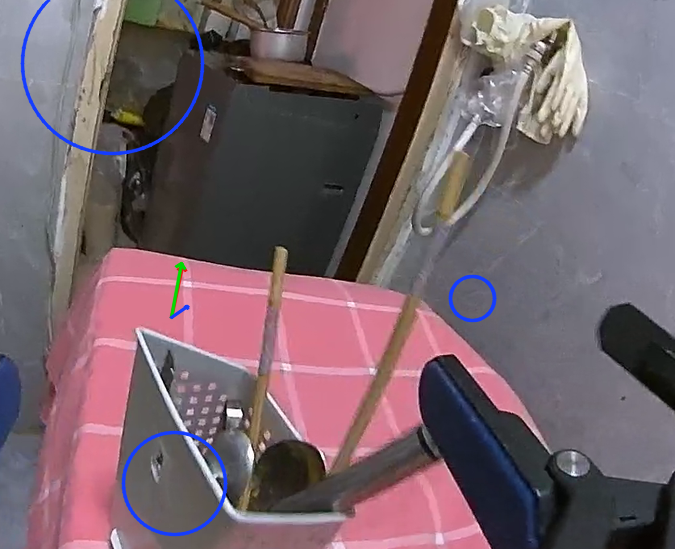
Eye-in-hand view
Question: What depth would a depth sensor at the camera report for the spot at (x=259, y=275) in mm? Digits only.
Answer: 614

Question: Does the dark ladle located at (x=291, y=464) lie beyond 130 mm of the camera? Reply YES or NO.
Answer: YES.

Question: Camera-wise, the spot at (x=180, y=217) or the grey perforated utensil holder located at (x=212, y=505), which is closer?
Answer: grey perforated utensil holder located at (x=212, y=505)

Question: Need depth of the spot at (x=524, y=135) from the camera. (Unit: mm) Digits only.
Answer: 987

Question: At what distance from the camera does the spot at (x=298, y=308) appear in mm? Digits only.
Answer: 586

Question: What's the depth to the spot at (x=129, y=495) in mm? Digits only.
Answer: 241

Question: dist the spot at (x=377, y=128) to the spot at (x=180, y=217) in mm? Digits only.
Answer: 655

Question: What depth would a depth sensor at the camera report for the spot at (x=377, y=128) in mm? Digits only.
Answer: 1444

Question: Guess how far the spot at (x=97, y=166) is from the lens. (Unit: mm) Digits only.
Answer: 1577

